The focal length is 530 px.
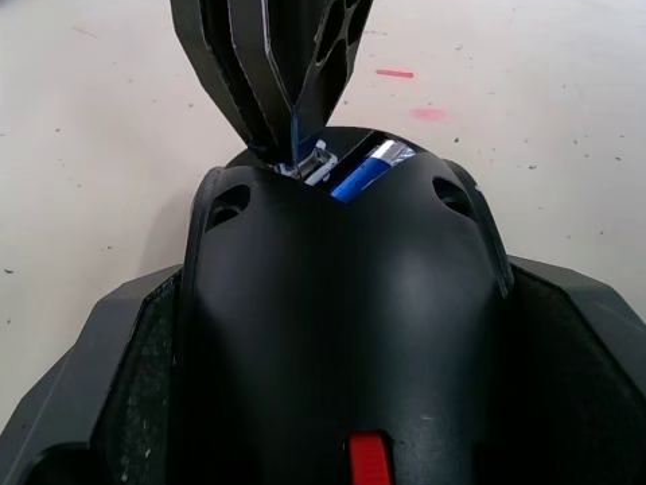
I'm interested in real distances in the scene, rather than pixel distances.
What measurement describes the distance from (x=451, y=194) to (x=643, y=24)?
0.425 ft

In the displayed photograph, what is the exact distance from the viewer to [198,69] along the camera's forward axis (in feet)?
0.278

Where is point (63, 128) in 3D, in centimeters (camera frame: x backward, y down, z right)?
(-13.9, -3.1, -7.1)

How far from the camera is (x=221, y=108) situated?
9.3 centimetres

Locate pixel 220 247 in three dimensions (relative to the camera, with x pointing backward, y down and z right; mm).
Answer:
(-89, 1, -17)

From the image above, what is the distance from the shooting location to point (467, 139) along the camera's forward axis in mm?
142

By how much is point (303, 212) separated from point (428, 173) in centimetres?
2.8

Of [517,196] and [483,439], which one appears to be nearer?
[483,439]

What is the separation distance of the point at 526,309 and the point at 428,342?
2.0 cm

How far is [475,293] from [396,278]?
0.52 inches

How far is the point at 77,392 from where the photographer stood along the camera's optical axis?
58 millimetres

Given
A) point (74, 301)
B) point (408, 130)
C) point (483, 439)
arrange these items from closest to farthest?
point (483, 439)
point (74, 301)
point (408, 130)

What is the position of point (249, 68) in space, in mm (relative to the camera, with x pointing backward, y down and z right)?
(-79, -26, -11)

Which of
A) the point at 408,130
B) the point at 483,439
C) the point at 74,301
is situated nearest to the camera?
the point at 483,439

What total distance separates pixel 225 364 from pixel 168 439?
0.52 inches

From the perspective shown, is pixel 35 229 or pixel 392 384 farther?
pixel 35 229

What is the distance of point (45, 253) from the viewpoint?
0.375 feet

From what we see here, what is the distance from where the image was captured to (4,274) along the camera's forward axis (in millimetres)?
111

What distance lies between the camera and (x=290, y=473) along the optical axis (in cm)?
7.0

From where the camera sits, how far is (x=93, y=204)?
0.124m

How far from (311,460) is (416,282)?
31 mm

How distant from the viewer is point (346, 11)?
8.1cm
